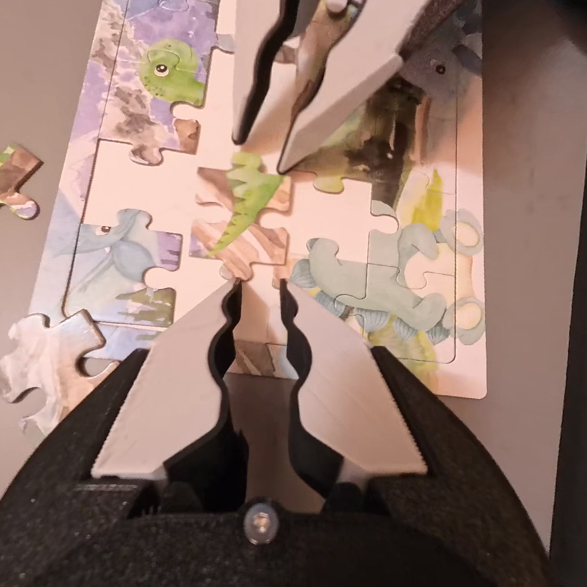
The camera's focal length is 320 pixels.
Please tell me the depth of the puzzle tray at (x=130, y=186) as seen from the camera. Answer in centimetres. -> 15.5cm
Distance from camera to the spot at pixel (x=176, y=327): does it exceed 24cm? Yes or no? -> no
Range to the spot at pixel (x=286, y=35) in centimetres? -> 13.9cm
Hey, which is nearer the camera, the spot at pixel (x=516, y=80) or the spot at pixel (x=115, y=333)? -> the spot at pixel (x=115, y=333)
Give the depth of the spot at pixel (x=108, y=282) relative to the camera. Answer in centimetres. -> 14.2cm
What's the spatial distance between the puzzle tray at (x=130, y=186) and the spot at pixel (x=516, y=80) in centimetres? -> 22.9cm
